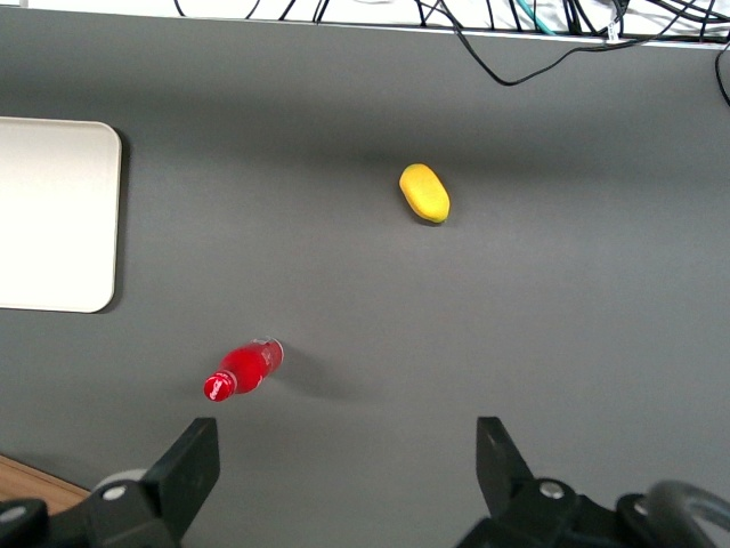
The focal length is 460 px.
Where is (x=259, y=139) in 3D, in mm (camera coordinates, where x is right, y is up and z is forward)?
(-157, 182, 631)

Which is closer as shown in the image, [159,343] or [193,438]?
[193,438]

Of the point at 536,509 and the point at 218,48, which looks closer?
the point at 536,509

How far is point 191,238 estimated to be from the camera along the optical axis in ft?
2.090

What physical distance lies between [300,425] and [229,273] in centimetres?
23.7

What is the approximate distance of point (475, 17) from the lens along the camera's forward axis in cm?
62.8

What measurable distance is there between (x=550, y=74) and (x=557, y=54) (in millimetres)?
29

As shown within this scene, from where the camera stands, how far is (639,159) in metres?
0.623

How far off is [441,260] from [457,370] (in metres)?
0.155

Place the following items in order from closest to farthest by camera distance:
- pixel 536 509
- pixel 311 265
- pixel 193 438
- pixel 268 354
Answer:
pixel 536 509, pixel 193 438, pixel 268 354, pixel 311 265

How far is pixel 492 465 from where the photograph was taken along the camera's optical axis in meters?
0.125

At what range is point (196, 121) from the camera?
2.080 ft

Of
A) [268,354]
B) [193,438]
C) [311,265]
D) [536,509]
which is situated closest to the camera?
[536,509]

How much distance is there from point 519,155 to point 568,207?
98mm

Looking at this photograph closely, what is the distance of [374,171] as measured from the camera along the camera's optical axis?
629mm

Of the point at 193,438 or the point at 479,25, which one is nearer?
the point at 193,438

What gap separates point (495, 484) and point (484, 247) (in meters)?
0.527

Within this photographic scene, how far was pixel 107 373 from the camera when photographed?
64.8 cm

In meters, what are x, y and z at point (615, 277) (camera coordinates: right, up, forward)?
(0.334, -0.010, 0.624)

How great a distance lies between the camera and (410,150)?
63.0 cm

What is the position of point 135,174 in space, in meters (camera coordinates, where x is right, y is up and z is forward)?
(-0.332, 0.135, 0.638)

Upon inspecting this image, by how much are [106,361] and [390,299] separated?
413mm

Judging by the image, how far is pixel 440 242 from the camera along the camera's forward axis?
627 millimetres
